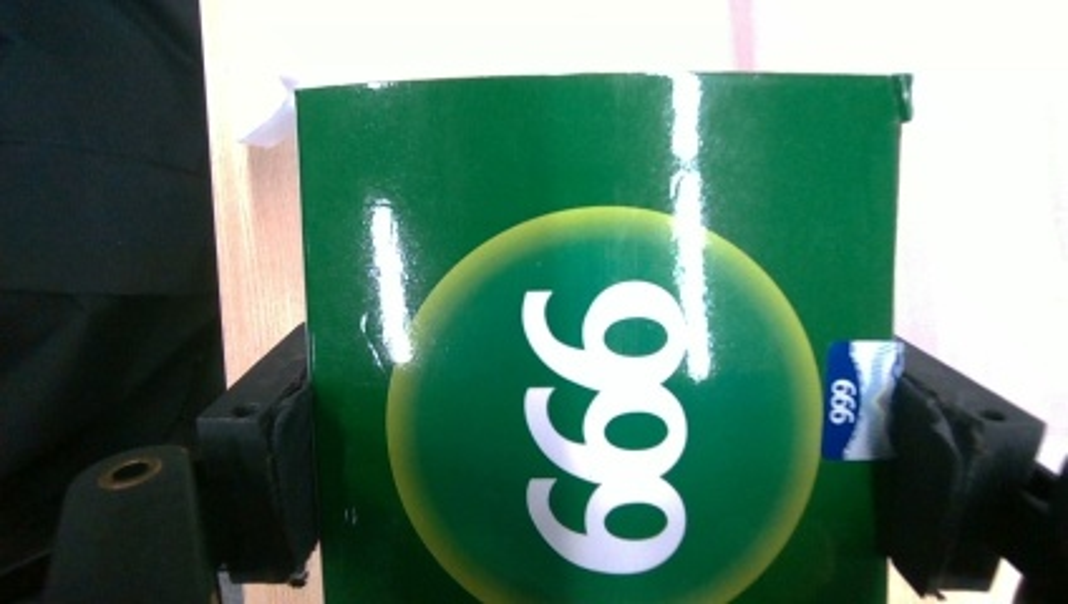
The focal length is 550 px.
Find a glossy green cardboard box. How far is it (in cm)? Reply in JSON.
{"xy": [598, 242], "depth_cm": 6.6}
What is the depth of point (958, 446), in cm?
6.4
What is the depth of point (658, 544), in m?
0.071
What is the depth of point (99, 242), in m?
0.219
